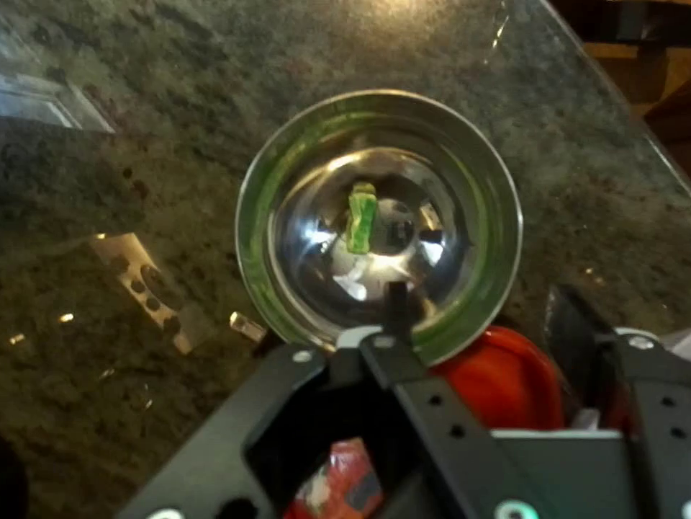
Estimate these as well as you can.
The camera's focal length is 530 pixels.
* **closest to lens, the silver bowl at [490, 217] or the counter at [182, 94]:** silver bowl
* **camera range to the spot at pixel [486, 174] (cm):** 21.6
* **Euclidean the spot at pixel [486, 174]–the silver bowl at [490, 217] (cm):** 1.9
* **less depth (the spot at pixel [466, 26] vs the spot at pixel [170, 371]):** spot at pixel [466, 26]
* **the spot at pixel [57, 117] camera distance (cm):** 30.2
* **camera depth of the spot at pixel [105, 115] (cm):** 29.7
* **the spot at pixel [621, 442]/the spot at pixel [62, 476] closer to camera:** spot at pixel [621, 442]
